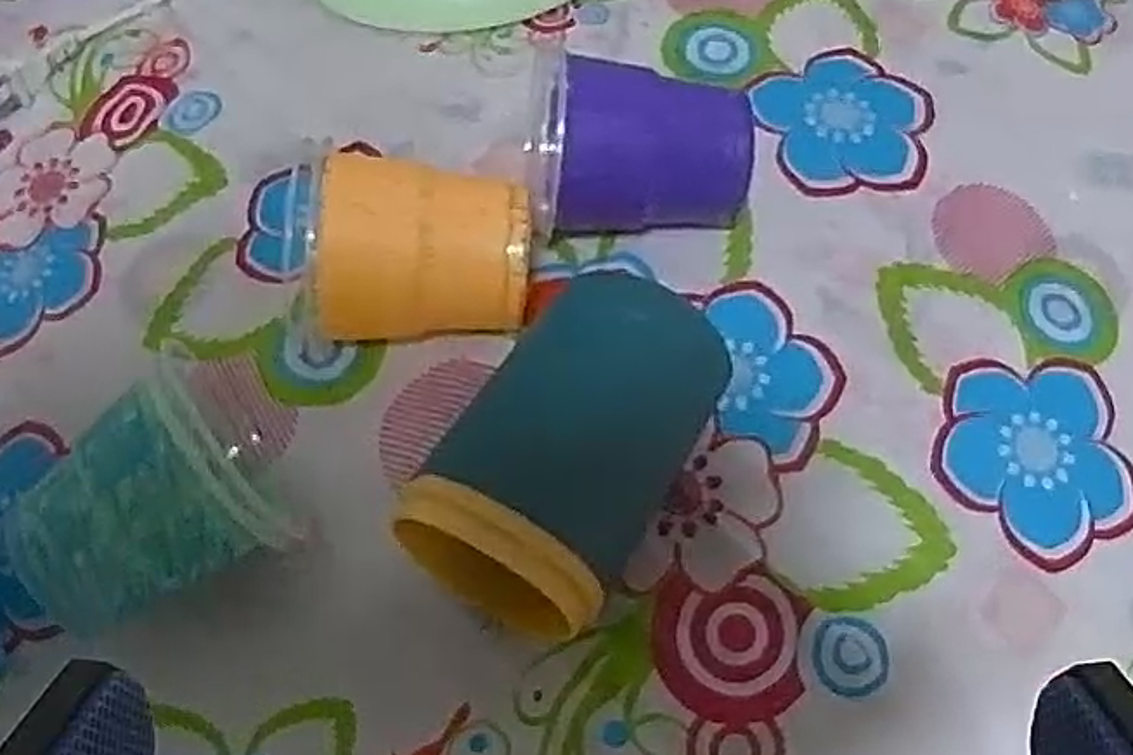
How wide does the hand have to open to take the purple cup at (650, 149)?
~0.076 m
